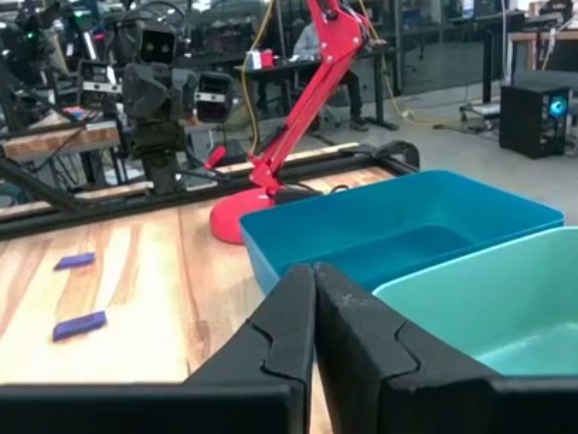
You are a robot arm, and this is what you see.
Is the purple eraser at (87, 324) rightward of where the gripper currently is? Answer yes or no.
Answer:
No
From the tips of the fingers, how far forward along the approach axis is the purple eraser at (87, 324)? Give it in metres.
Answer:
About 0.283 m.
